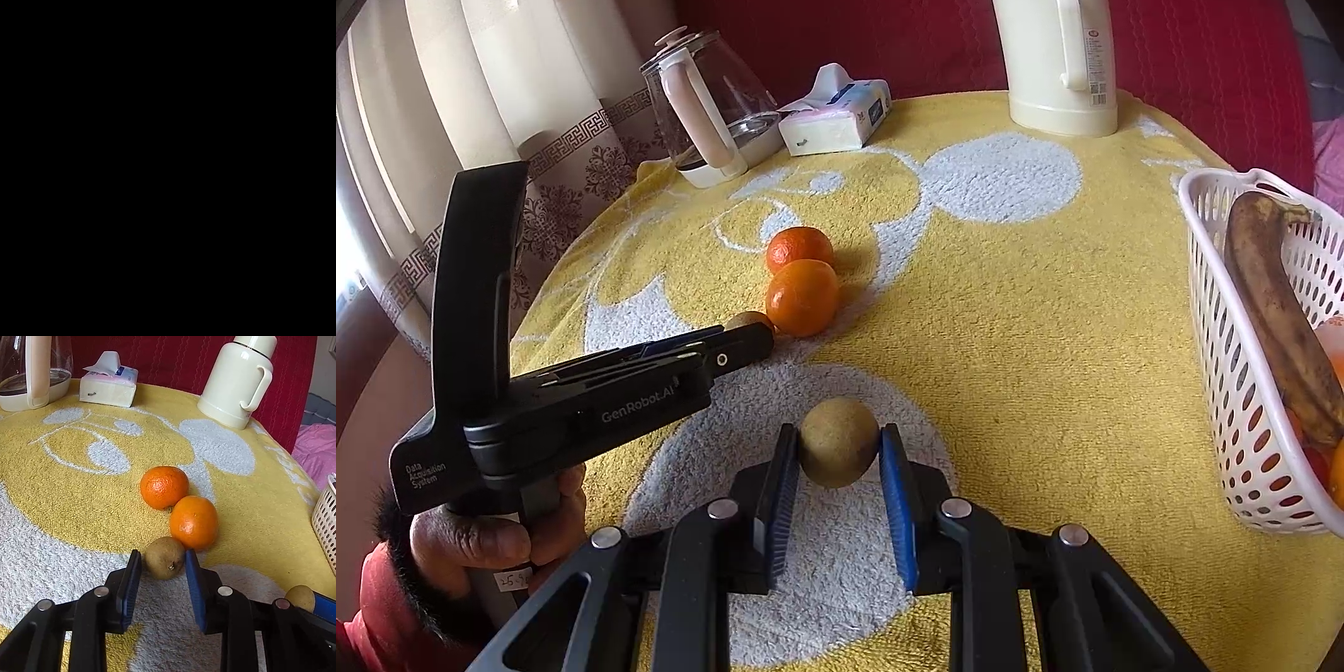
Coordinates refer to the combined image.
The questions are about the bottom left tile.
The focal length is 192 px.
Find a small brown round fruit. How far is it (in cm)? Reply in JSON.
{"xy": [165, 561], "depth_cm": 11.3}
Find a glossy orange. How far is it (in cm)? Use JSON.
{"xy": [194, 522], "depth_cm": 12.8}
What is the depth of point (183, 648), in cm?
9.5
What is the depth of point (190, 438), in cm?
25.6
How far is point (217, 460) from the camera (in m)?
0.249
